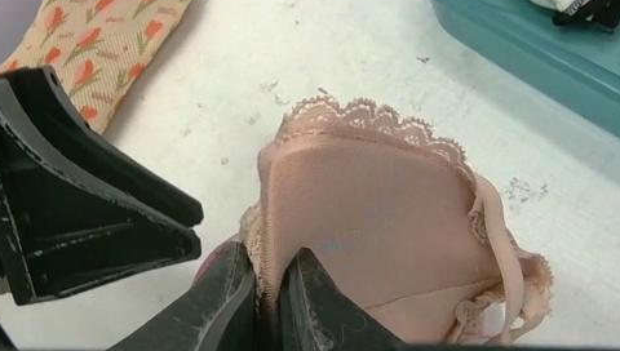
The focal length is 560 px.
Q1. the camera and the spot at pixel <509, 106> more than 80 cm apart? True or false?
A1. False.

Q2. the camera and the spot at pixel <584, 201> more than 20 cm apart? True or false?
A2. True.

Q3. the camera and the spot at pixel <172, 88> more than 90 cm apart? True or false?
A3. False.

